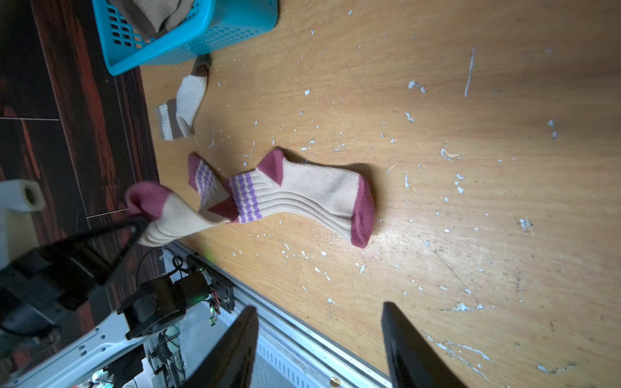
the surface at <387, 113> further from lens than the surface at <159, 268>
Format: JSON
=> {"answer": false}
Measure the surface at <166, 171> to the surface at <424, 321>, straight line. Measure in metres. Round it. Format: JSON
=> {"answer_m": 0.62}
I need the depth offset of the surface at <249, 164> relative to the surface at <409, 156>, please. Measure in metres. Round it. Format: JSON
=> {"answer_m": 0.15}
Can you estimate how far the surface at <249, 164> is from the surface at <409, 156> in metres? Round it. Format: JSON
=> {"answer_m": 0.24}
